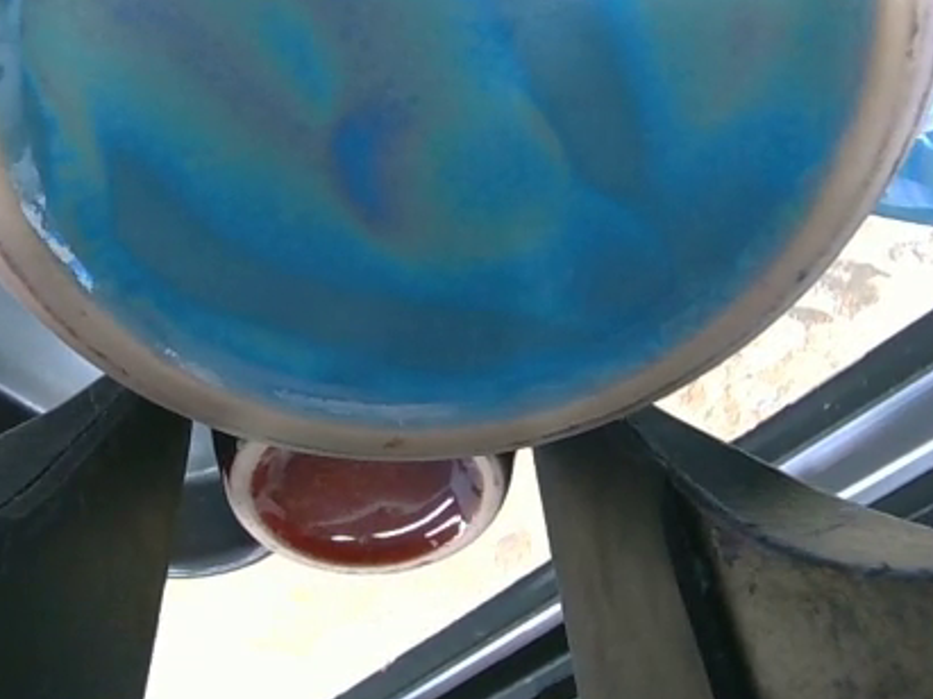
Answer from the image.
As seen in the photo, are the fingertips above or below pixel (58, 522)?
above
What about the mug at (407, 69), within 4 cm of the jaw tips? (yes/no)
no
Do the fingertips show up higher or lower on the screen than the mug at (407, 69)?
lower
